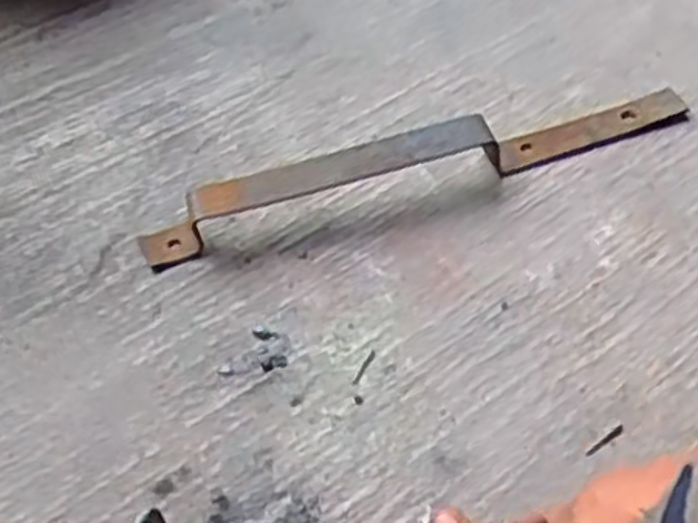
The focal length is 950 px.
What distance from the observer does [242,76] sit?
950 mm

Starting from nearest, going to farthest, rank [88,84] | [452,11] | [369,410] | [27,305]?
1. [369,410]
2. [27,305]
3. [88,84]
4. [452,11]

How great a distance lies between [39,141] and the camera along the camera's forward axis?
87.7 centimetres

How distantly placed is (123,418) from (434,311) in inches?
9.63

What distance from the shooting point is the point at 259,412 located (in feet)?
2.225

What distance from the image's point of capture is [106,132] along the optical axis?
2.911ft

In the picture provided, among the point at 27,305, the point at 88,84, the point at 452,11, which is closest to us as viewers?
the point at 27,305

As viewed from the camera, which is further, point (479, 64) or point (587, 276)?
point (479, 64)

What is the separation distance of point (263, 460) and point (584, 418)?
22.5 centimetres

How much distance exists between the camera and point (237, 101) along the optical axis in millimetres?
921

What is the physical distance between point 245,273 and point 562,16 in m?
0.478

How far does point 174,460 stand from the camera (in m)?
0.655

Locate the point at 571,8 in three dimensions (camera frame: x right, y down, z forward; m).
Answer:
(0.240, -0.272, 1.016)

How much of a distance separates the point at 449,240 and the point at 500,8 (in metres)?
0.360

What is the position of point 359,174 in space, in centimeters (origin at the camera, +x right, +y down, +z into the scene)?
(0.9, -7.3, 78.8)

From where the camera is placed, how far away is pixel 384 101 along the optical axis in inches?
35.92

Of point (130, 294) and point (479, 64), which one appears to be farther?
point (479, 64)

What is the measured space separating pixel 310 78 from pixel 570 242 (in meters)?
0.323

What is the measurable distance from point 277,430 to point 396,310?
13.6 centimetres

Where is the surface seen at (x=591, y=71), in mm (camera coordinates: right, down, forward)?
(239, -186, 929)

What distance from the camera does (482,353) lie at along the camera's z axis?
2.307 ft

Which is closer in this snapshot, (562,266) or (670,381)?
(670,381)

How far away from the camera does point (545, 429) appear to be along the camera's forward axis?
65.6 cm
